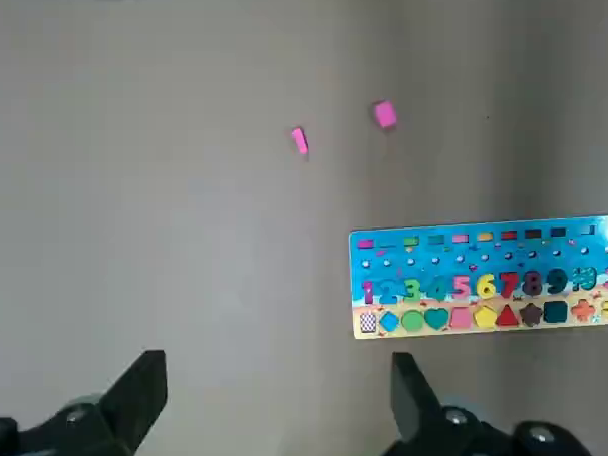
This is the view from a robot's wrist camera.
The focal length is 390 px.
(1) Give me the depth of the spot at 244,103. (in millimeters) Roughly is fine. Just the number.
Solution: 582
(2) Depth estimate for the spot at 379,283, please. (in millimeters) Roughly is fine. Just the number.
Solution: 619
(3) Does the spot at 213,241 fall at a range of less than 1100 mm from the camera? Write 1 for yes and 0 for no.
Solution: 1
